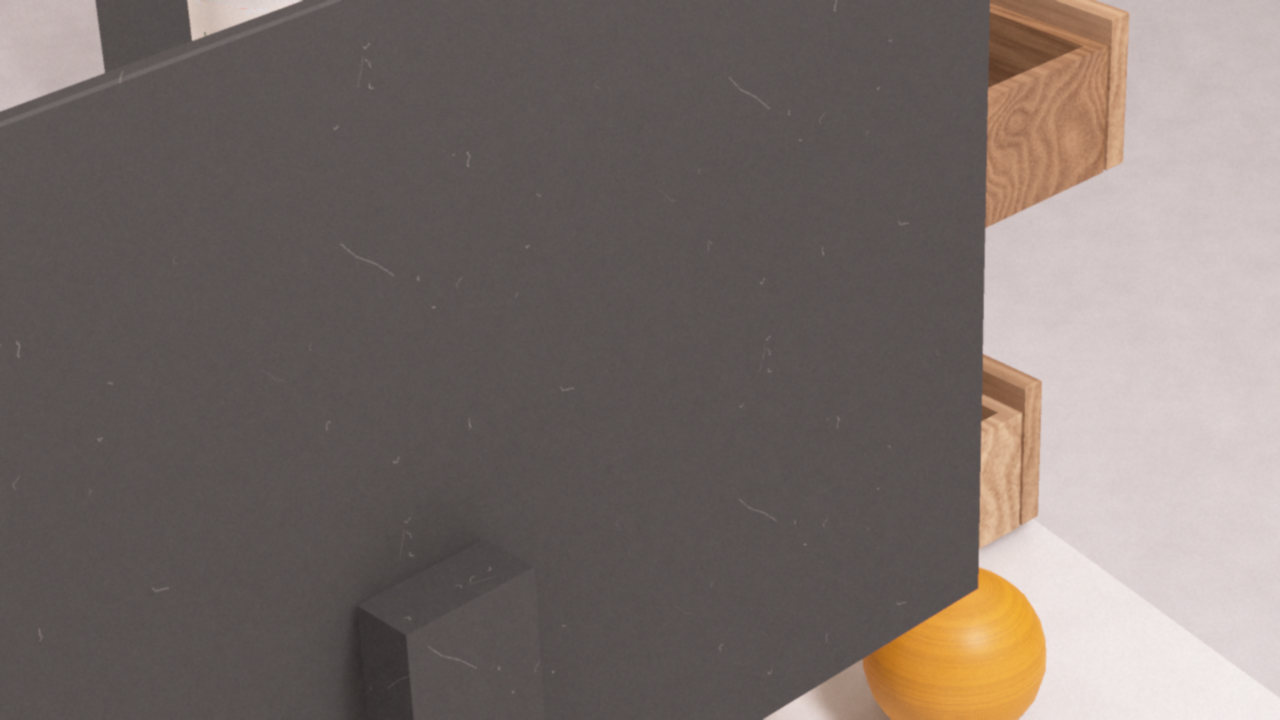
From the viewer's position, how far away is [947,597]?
1.240 metres

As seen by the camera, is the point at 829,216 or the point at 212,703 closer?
the point at 212,703

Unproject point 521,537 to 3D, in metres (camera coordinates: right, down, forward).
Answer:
(-0.040, 0.060, 1.048)

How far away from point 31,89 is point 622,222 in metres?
3.194

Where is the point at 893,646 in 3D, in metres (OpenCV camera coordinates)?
(0.112, 0.126, 1.359)

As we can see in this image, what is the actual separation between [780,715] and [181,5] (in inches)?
91.04

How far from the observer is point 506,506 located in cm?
103.7

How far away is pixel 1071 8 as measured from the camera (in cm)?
145.8

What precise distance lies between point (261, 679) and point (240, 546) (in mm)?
51

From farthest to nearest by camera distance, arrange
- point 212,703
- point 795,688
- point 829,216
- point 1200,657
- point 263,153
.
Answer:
point 1200,657, point 795,688, point 829,216, point 212,703, point 263,153

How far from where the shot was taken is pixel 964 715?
53.26 inches

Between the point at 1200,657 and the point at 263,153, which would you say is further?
the point at 1200,657

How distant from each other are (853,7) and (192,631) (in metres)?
0.320

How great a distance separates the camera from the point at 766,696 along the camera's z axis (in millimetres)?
1176

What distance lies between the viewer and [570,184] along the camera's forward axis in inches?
39.61

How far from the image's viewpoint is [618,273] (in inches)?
40.82

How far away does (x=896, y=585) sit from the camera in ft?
3.976

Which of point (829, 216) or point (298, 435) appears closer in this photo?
point (298, 435)

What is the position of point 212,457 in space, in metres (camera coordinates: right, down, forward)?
(-0.130, 0.030, 0.937)

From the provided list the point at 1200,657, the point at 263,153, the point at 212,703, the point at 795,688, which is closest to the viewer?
the point at 263,153

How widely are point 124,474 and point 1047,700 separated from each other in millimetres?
619

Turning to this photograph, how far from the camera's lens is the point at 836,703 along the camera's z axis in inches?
55.95

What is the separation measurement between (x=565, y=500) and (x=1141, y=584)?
1.992m
